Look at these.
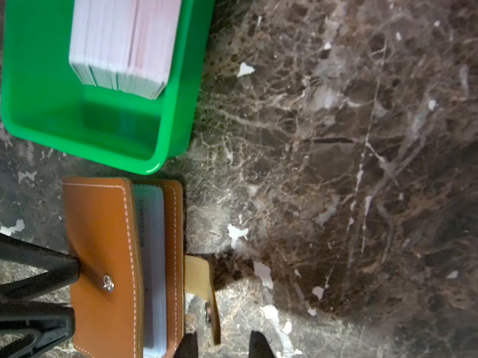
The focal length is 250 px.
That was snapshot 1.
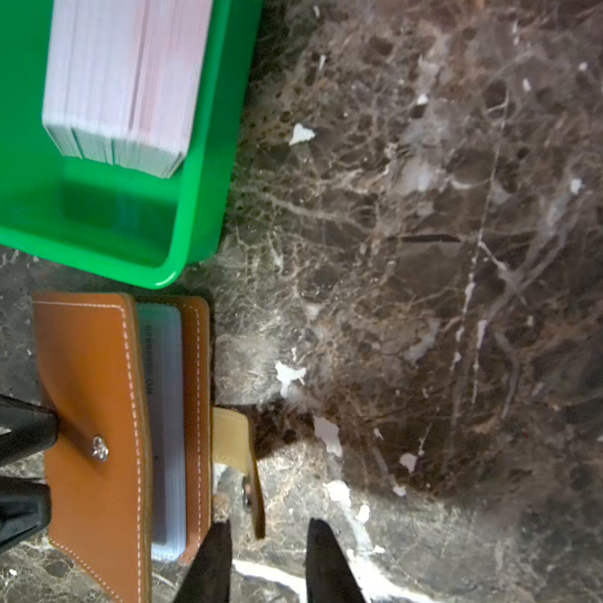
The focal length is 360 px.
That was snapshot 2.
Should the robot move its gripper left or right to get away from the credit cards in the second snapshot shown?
Right

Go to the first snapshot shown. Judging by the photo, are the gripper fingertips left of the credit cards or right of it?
Right

